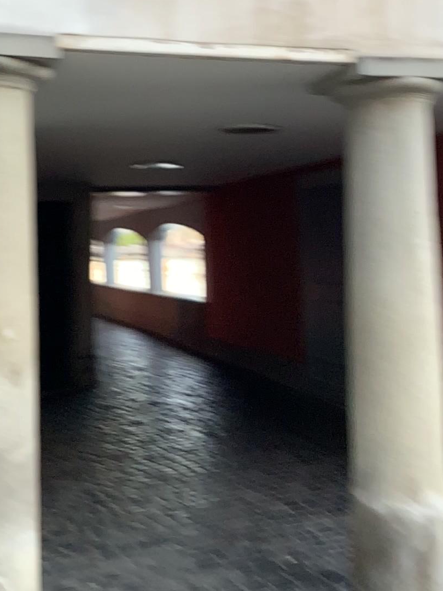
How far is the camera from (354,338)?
3.66 meters

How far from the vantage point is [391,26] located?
134 inches

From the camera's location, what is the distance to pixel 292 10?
3291 millimetres

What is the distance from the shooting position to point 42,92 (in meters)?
3.97

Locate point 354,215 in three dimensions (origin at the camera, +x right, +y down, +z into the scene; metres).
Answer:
(0.56, -0.34, 3.68)

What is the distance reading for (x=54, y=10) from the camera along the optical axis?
3020 millimetres

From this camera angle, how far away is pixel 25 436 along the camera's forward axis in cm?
303

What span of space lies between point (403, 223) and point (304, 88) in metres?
0.75

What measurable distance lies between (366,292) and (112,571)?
170 cm

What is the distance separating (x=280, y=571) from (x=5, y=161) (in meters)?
2.23

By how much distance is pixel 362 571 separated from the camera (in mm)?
3683

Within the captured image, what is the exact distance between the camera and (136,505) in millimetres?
4885

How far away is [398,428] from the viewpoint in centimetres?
357

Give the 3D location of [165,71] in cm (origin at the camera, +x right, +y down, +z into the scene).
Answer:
(-23, -92, 352)

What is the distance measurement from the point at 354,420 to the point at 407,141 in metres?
1.17

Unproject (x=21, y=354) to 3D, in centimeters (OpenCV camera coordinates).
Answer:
(-68, 20, 303)
